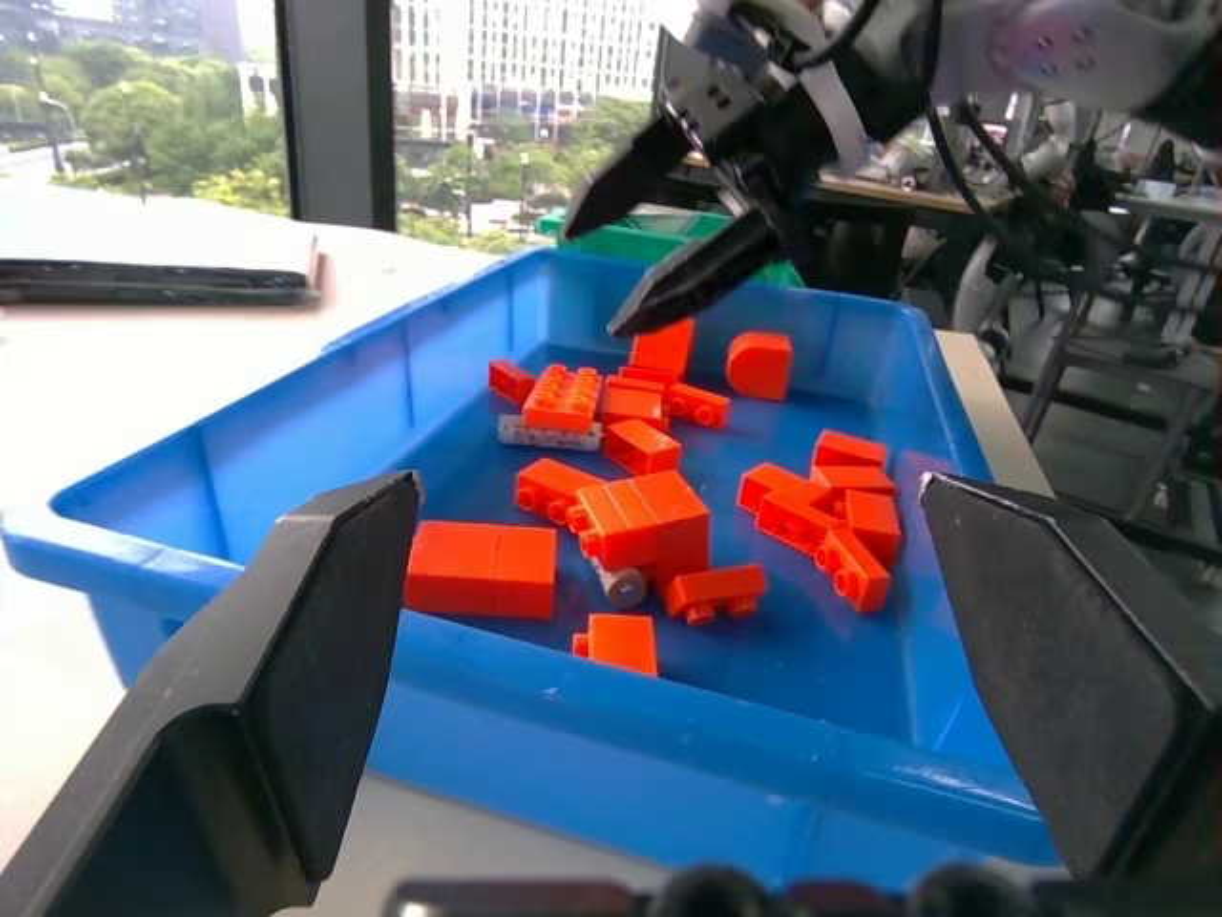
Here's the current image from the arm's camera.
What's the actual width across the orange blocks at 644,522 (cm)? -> 4.2cm
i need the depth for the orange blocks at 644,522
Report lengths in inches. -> 9.5in
